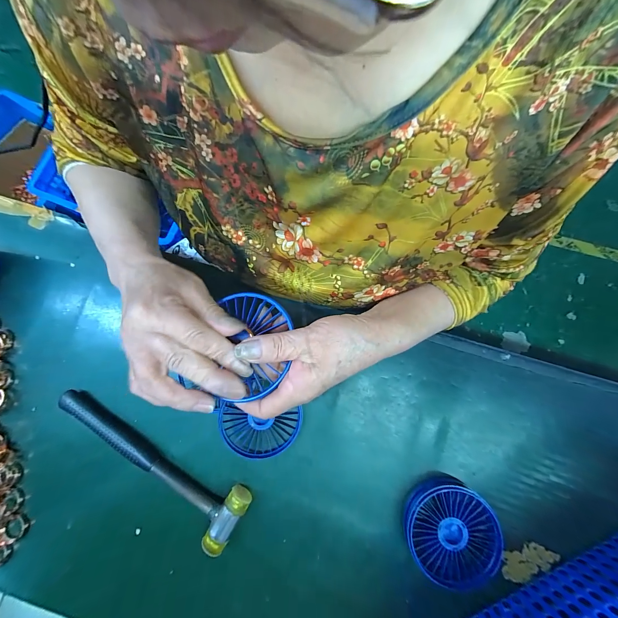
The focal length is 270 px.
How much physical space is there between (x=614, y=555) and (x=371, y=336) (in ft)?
1.079

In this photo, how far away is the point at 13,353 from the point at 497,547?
1.895 ft

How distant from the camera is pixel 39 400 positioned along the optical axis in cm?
31.5

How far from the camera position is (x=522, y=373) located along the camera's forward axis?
1.017ft

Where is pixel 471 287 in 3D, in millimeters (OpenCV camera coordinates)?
(159, -21, 263)

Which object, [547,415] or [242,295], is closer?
[242,295]

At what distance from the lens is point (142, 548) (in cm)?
28.8

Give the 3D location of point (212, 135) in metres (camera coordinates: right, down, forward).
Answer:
(-0.066, -0.119, 0.183)

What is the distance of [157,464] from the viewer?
0.945 feet

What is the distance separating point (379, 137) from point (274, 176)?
0.068 m

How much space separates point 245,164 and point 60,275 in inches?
12.82

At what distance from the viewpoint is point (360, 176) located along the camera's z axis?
0.166 m

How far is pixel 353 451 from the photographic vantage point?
30.0 cm

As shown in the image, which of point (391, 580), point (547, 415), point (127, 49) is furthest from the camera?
point (547, 415)

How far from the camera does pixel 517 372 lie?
1.016 feet

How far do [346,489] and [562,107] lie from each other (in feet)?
1.141

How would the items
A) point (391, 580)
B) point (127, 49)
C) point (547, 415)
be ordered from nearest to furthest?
point (127, 49), point (391, 580), point (547, 415)

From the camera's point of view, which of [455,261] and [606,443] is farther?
[606,443]

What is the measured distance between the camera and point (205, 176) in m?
0.202

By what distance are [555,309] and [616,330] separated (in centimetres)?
20.9

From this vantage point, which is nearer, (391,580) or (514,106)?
(514,106)

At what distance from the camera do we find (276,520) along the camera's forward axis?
288mm

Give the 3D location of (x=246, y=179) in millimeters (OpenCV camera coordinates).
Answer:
(-46, -95, 198)
